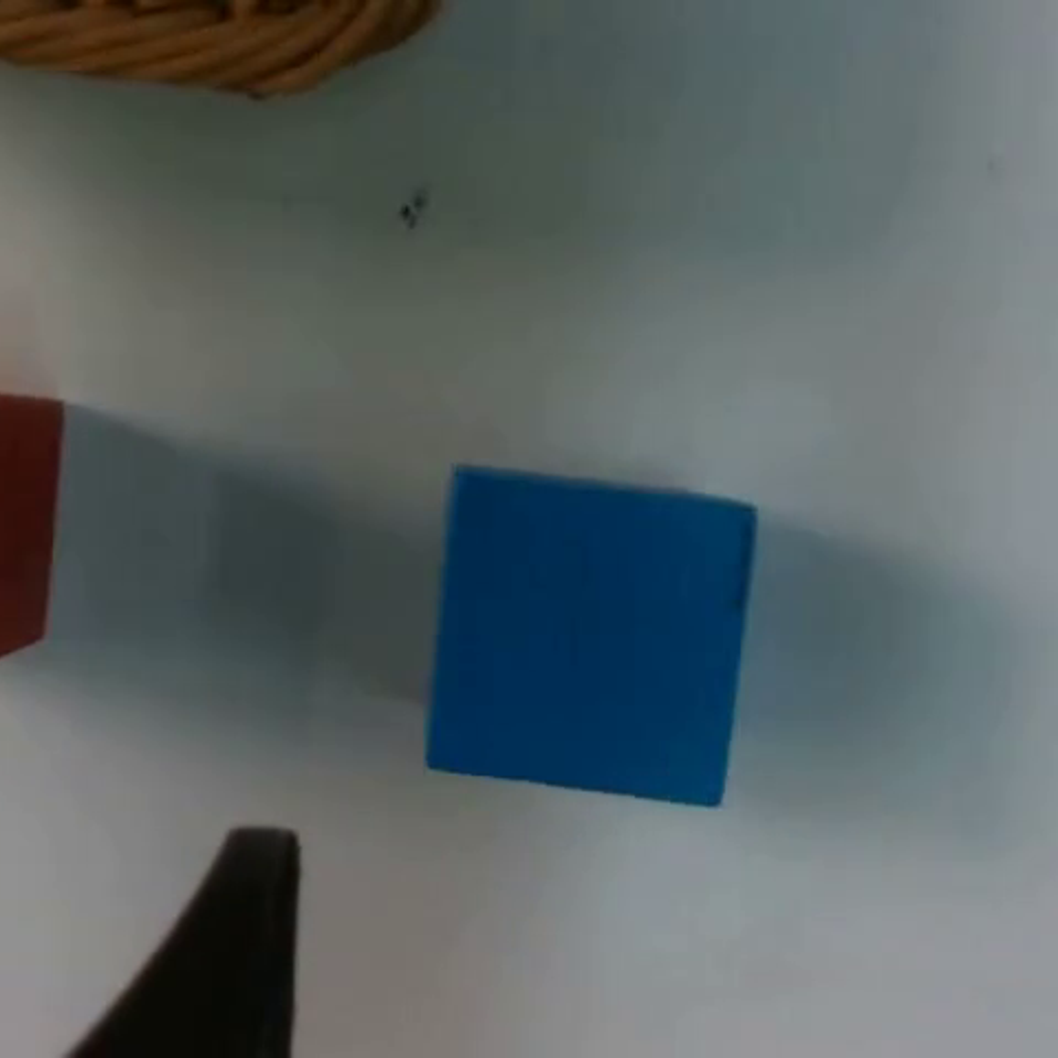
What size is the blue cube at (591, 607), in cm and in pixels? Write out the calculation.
Real size ≈ 5.0 cm
Edge pixels: (569, 786), (607, 486)
Size in the image = √((607 - 569)² + (786 - 486)²) = 302 px
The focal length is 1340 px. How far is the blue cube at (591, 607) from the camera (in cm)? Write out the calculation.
Distance = focal length × real size / size in the image = 1340 × 5.0 / 302 = 22.2 cm
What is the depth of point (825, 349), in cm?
26.1
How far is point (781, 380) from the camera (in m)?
0.262
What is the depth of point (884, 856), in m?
0.268
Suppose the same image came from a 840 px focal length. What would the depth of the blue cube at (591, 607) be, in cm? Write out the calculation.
Distance = focal length × real size / size in the image = 840 × 5.0 / 302 = 13.9 cm
